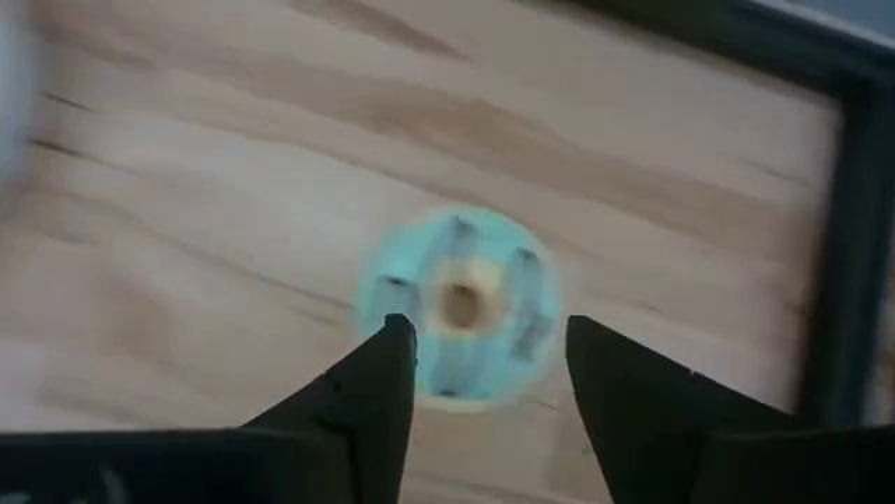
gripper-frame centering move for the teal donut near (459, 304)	left 0.7cm, then down 2.2cm
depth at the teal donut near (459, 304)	17.4cm
